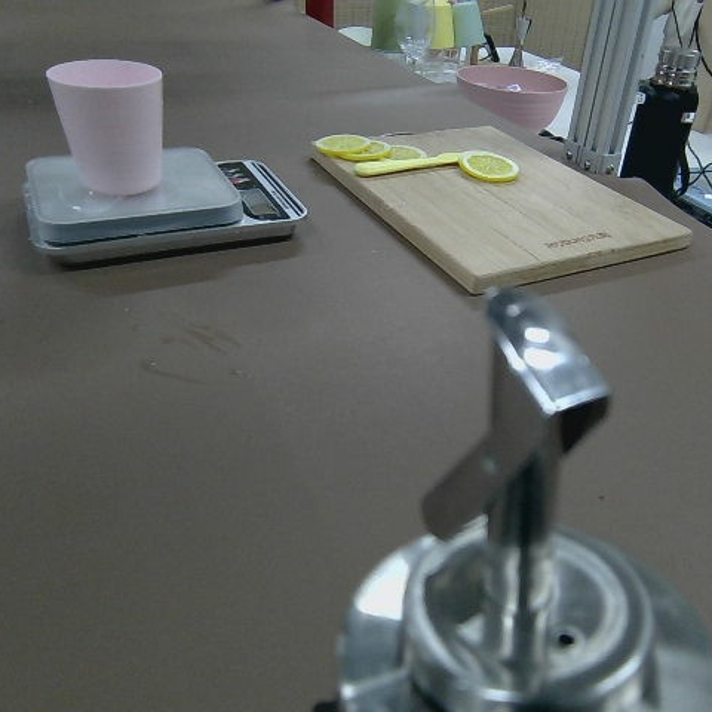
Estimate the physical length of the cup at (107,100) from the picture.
10 cm
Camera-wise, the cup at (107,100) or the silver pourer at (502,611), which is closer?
The silver pourer
